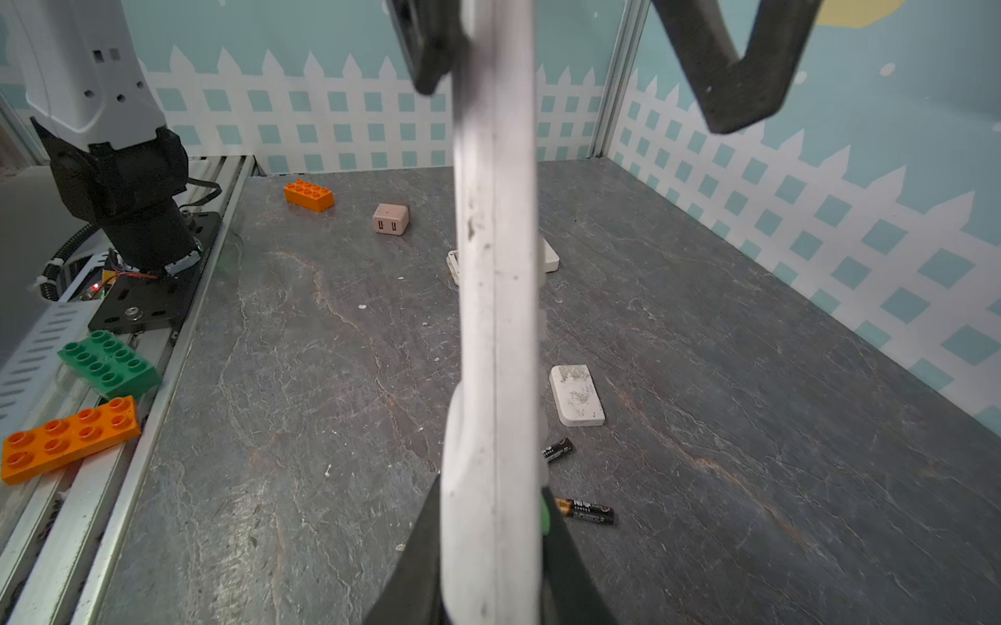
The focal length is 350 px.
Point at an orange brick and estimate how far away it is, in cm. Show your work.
Location: (309, 194)
Endpoints: (285, 187), (333, 205)
Size in pixels = sqrt((333 - 285)^2 + (205 - 187)^2) = 51 px
Actual size ≈ 7.2 cm
Distance = focal length * actual size / size in pixels = 350 * 7.2 / 51 = 49.4 cm
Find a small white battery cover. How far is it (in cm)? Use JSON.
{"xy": [576, 395], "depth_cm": 31.0}
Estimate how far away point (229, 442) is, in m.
0.264
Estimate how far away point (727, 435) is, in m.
0.306
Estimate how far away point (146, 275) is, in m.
0.360
